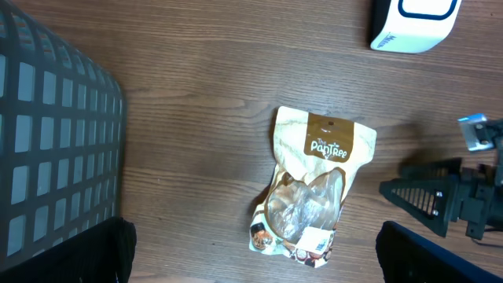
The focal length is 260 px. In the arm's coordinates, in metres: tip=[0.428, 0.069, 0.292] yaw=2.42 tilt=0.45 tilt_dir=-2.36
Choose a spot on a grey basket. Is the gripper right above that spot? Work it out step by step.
Grey basket: pixel (64, 102)
Spot straight below the gripper: (245, 162)
Gap right in the image ≈ -0.164 m
Gap up in the image ≈ 0.066 m
Image right, in the arm's axes = (cos(yaw), sin(yaw)) = (cos(2.42), sin(2.42)) = (-0.751, 0.661)
Image up, in the arm's axes = (-sin(yaw), cos(yaw)) = (-0.661, -0.751)
Move = gap right × image right + gap up × image up = -0.164 × (-0.751, 0.661) + 0.066 × (-0.661, -0.751) = (0.080, -0.158) m
New position = tip + move = (0.428, 0.069) + (0.080, -0.158) = (0.508, -0.089) m
Length of the move = √(0.080² + (-0.158)²) = 0.177 m
Lined up (within 0.02 m)? 0.177 ≥ 0.02, so no
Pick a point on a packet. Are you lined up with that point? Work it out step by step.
Packet: pixel (324, 145)
Spot straight below the gripper: (245, 162)
Gap right in the image ≈ 0.108 m
Gap up in the image ≈ 0.029 m
Image right, in the arm's axes = (cos(yaw), sin(yaw)) = (cos(2.42), sin(2.42)) = (-0.751, 0.661)
Image up, in the arm's axes = (-sin(yaw), cos(yaw)) = (-0.661, -0.751)
Move = gap right × image right + gap up × image up = 0.108 × (-0.751, 0.661) + 0.029 × (-0.661, -0.751) = (-0.100, 0.050) m
New position = tip + move = (0.428, 0.069) + (-0.100, 0.050) = (0.328, 0.119) m
Length of the move = √((-0.100)² + 0.050²) = 0.112 m
Lined up (within 0.02 m)? 0.112 ≥ 0.02, so no
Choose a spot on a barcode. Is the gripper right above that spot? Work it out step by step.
Barcode: pixel (320, 248)
Spot straight below the gripper: (245, 162)
Gap right in the image ≈ 0.110 m
Gap up in the image ≈ -0.123 m
Image right, in the arm's axes = (cos(yaw), sin(yaw)) = (cos(2.42), sin(2.42)) = (-0.751, 0.661)
Image up, in the arm's axes = (-sin(yaw), cos(yaw)) = (-0.661, -0.751)
Move = gap right × image right + gap up × image up = 0.110 × (-0.751, 0.661) + (-0.123) × (-0.661, -0.751) = (-0.001, 0.165) m
New position = tip + move = (0.428, 0.069) + (-0.001, 0.165) = (0.427, 0.234) m
Length of the move = √((-0.001)² + 0.165²) = 0.165 m
Lined up (within 0.02 m)? 0.165 ≥ 0.02, so no
